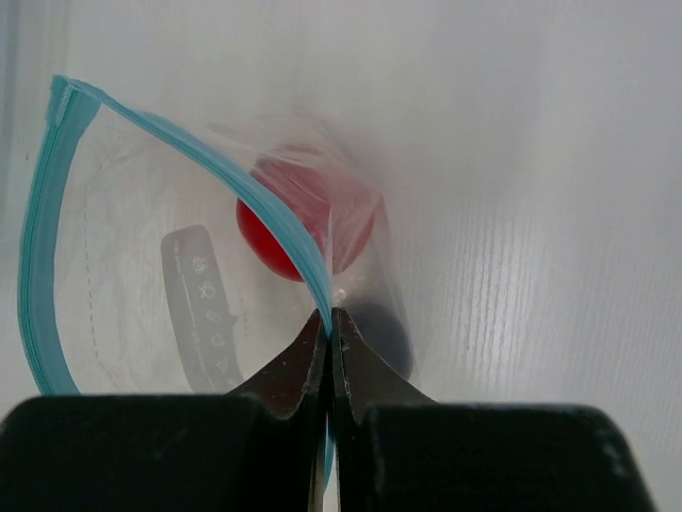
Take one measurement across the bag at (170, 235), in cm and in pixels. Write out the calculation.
Physical span: about 27.0 cm
Edges: (23, 235), (388, 235)
Apparent span = 388 - 23 = 365 px
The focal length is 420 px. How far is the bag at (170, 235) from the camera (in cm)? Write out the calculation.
Distance = focal length * physical span / apparent span = 420 * 27.0 / 365 = 31.1 cm
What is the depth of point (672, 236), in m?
0.259
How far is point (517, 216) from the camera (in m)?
0.268
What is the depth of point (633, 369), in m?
0.268
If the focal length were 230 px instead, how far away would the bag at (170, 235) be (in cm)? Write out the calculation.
Distance = focal length * physical span / apparent span = 230 * 27.0 / 365 = 17.0 cm
